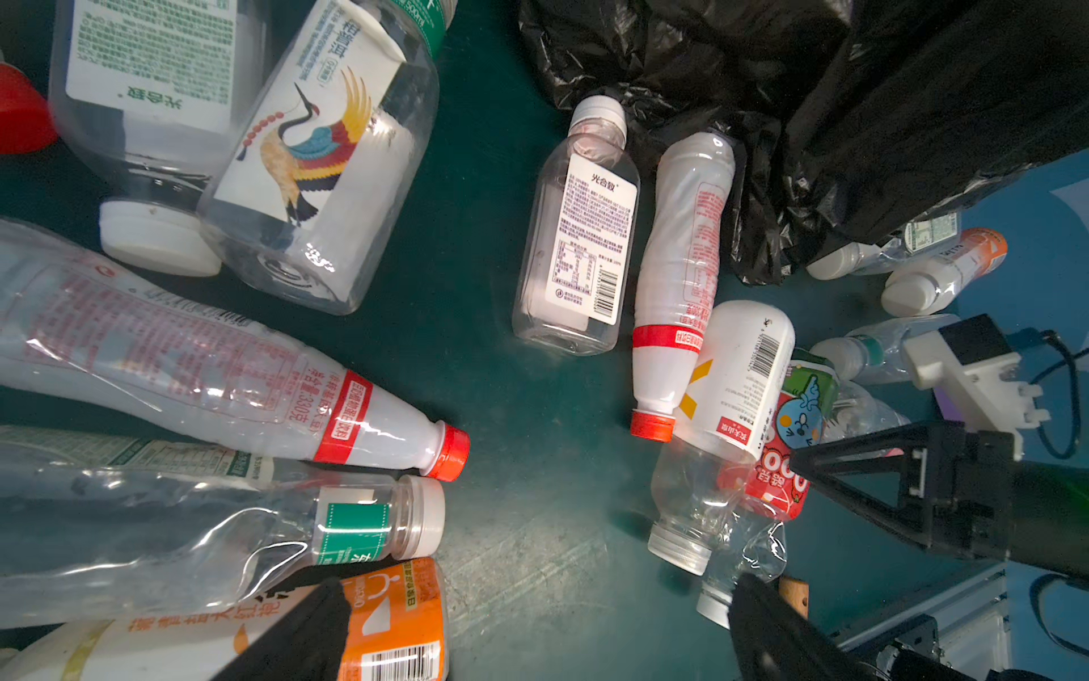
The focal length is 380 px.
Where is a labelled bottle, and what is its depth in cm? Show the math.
Pixel: (572, 280)
Edge pixels: (532, 214), (633, 233)
Size in the image = sqrt((633 - 532)**2 + (233 - 214)**2) = 103 px
Actual size ~ 6.7 cm
Depth = focal length * actual size / size in the image = 380 * 6.7 / 103 = 24.7 cm
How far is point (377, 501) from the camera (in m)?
0.19
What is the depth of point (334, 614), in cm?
8.3
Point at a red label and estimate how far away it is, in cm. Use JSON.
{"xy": [349, 410], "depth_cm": 17.8}
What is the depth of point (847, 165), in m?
0.24
